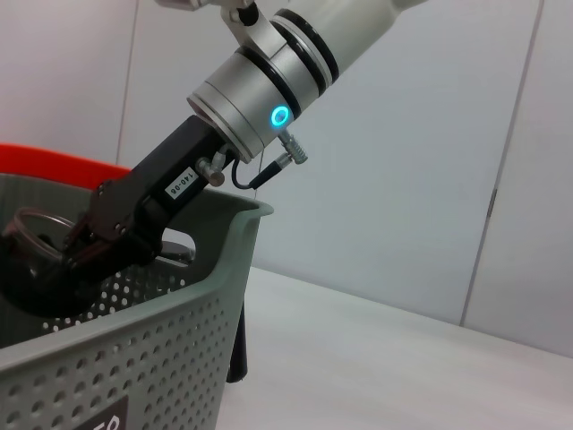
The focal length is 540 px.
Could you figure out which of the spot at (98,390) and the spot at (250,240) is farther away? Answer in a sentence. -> Of the spot at (98,390) and the spot at (250,240), the one farther from the camera is the spot at (250,240).
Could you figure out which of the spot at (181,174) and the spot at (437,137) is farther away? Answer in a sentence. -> Of the spot at (181,174) and the spot at (437,137), the one farther from the camera is the spot at (437,137).
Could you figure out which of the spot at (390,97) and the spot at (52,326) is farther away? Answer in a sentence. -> Of the spot at (390,97) and the spot at (52,326), the one farther from the camera is the spot at (390,97).
